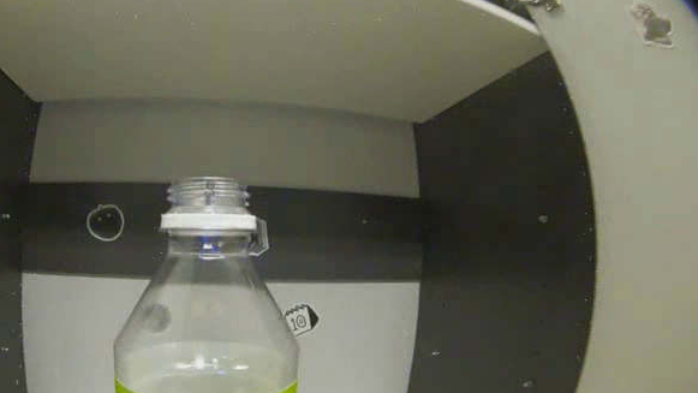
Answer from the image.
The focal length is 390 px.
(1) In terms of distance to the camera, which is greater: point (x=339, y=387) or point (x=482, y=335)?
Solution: Point (x=339, y=387)
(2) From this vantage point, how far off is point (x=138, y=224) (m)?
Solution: 0.348 m
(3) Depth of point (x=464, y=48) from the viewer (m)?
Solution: 0.323 m
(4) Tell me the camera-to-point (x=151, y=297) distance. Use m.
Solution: 0.093 m
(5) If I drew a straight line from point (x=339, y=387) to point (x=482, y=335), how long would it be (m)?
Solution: 0.185 m
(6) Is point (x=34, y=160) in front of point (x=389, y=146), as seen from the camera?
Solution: Yes
